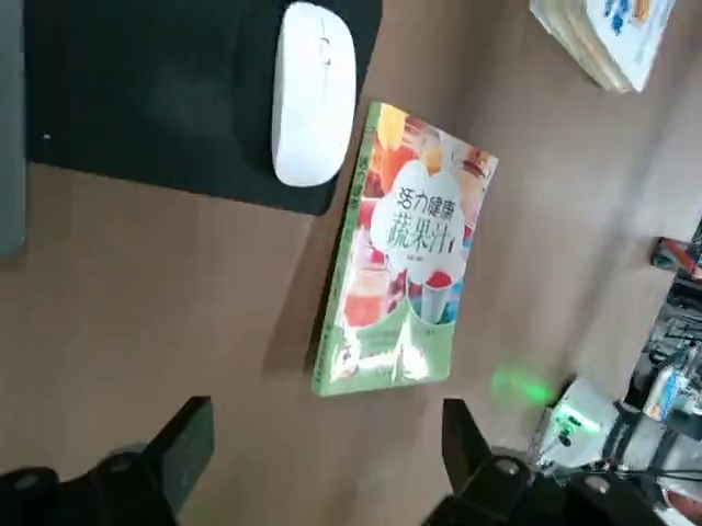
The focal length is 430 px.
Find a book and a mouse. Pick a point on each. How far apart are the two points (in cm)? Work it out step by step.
Book: at (420, 183), depth ≈ 38.2 cm
Mouse: at (315, 57), depth ≈ 26.0 cm
Offset in the image plane ≈ 9.9 cm
Depth offset = 38.2 − 26.0 = 12.2 cm
Total distance = √(offset in the image plane² + depth offset²) = √(9.9² + 12.2²) = 15.7 cm
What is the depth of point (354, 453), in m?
0.48
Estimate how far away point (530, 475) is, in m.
0.10
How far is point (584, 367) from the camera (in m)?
1.01
